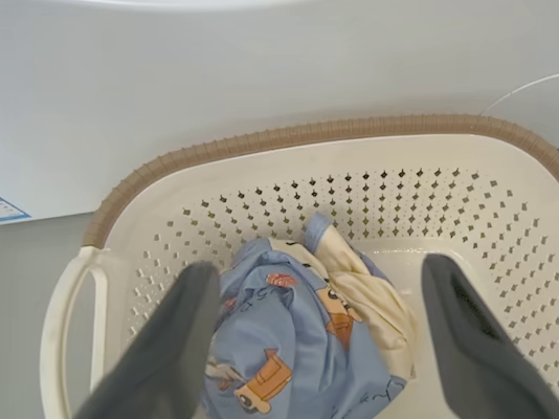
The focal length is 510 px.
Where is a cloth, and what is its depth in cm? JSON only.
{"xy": [300, 384], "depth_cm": 29.3}
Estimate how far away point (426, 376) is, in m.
0.36
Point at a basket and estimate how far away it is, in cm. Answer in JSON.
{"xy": [454, 185], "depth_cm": 34.0}
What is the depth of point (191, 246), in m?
0.35
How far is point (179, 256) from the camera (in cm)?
34.3
